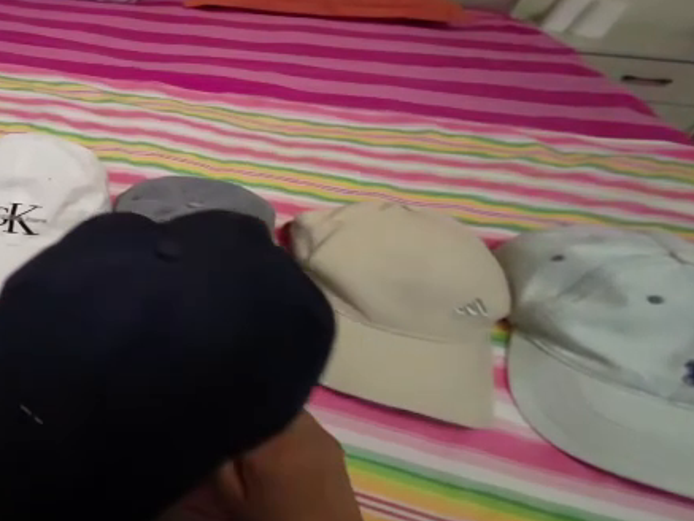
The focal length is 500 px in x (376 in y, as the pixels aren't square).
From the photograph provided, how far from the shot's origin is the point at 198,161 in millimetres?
688

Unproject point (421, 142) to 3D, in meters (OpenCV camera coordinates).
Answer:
(0.114, -0.244, 0.921)

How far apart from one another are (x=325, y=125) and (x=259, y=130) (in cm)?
11.6

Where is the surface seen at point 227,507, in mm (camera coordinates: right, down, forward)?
(-59, 167, 293)

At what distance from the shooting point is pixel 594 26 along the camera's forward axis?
6.976 feet

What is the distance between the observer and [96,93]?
77.0 centimetres

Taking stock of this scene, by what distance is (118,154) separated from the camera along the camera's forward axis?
0.629 meters

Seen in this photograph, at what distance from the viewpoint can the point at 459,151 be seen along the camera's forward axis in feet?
3.034

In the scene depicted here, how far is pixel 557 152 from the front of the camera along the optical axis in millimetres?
1019

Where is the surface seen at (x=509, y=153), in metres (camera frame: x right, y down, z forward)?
(0.223, -0.218, 0.958)

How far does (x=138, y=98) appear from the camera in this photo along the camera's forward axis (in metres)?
0.801

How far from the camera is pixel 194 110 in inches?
32.49

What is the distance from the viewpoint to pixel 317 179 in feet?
2.391
